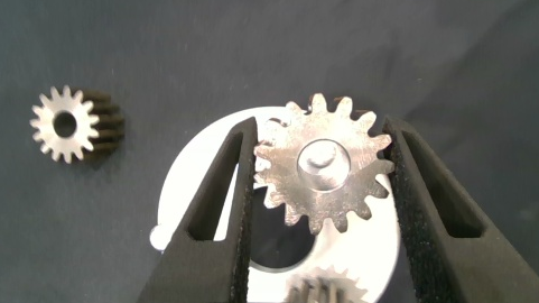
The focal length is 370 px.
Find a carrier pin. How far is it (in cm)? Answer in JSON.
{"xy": [321, 156], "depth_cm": 10.9}
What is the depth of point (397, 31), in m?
0.20
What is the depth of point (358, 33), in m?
0.20
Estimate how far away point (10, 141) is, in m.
0.23
